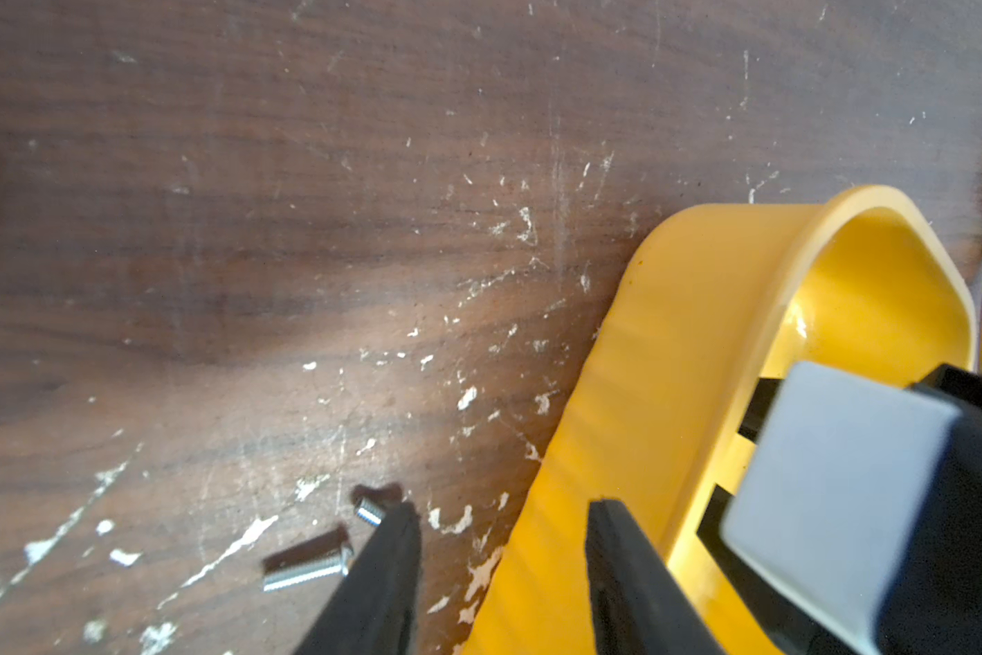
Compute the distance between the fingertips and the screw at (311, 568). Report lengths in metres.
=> 0.075 m
